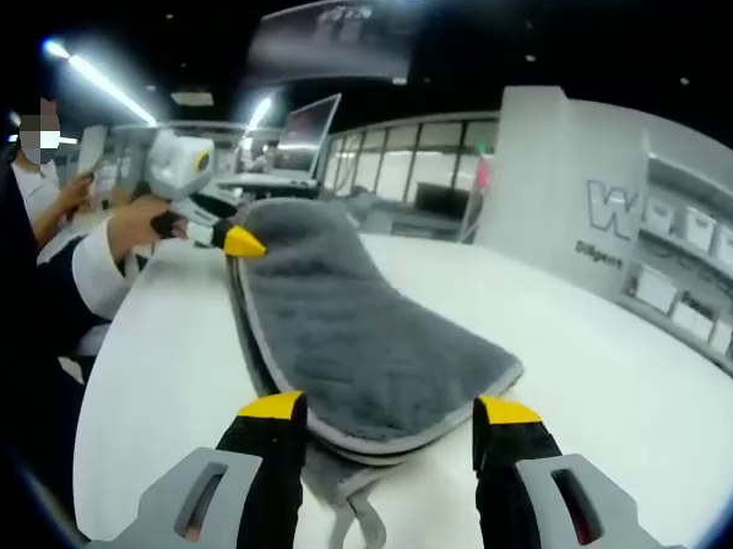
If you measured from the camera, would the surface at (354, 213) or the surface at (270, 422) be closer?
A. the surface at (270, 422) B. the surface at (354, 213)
A.

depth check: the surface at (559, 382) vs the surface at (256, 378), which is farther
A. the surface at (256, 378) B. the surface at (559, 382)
B.

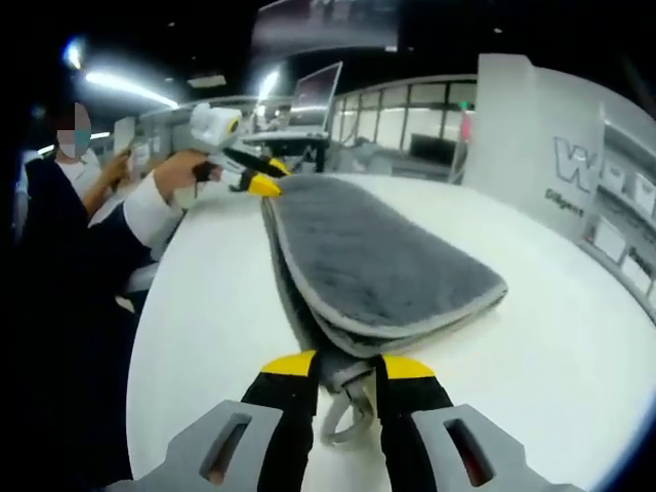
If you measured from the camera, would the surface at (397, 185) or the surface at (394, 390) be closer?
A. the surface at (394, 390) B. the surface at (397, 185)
A.

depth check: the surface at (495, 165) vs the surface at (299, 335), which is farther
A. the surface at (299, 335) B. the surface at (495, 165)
B.

